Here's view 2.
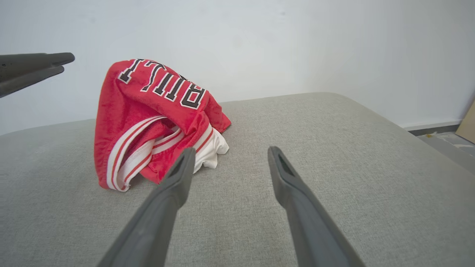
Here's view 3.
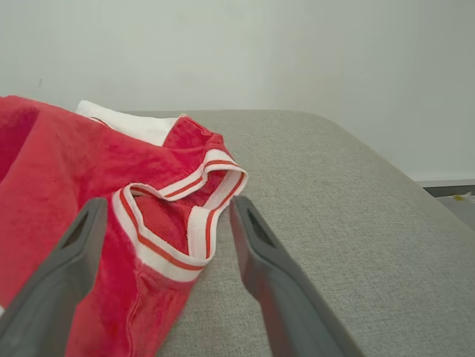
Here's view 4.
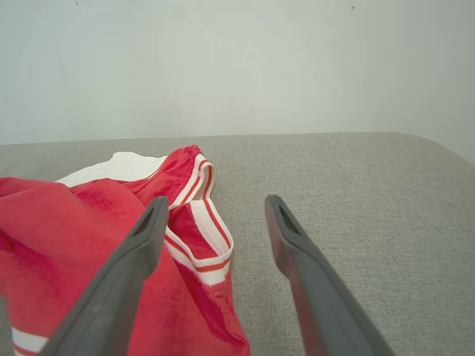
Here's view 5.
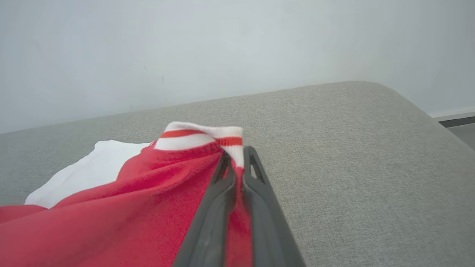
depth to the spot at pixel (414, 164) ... 22.8 cm.
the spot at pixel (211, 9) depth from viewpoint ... 48.0 cm.
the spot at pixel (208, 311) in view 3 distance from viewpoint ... 19.0 cm.
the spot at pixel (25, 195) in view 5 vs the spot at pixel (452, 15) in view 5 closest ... The spot at pixel (25, 195) in view 5.
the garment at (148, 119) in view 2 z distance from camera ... 23.8 cm.
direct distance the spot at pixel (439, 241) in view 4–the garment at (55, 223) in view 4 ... 31.9 cm.
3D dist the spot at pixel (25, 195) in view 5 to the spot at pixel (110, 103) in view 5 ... 38.3 cm.
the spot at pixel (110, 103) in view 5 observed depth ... 59.7 cm.
